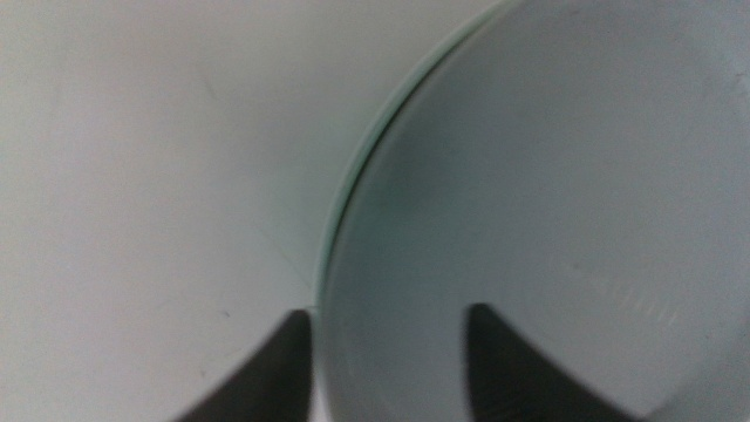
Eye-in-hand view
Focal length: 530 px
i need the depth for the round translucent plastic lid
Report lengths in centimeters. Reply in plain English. Somewhere near 18.7 centimetres.
